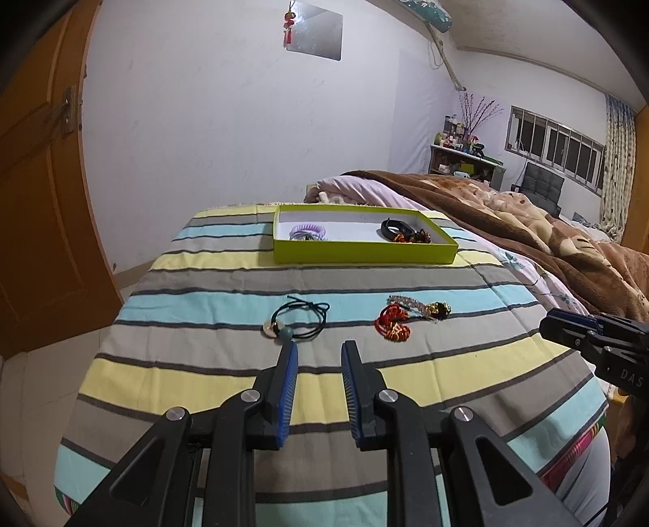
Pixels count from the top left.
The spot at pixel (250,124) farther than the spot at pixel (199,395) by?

about 92.7 cm

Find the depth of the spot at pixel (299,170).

about 142.9 cm

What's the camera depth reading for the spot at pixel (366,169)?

about 175.7 cm

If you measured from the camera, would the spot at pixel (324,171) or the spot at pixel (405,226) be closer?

the spot at pixel (405,226)

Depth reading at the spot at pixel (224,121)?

about 100.1 cm

